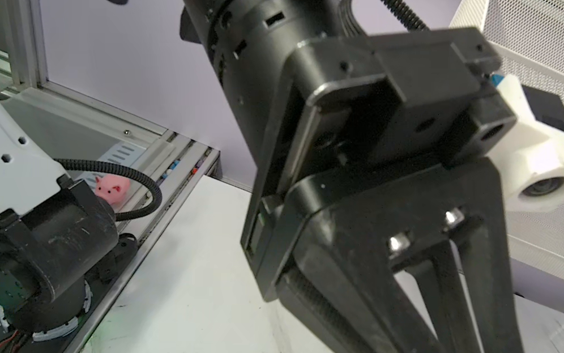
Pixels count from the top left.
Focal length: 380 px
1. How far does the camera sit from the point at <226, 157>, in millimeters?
678 mm
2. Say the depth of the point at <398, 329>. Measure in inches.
3.5 in
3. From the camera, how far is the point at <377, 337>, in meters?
0.091 m
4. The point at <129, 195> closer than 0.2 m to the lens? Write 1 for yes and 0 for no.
0
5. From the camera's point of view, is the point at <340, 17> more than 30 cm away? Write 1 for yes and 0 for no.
0
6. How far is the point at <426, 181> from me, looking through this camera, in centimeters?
10.3 cm
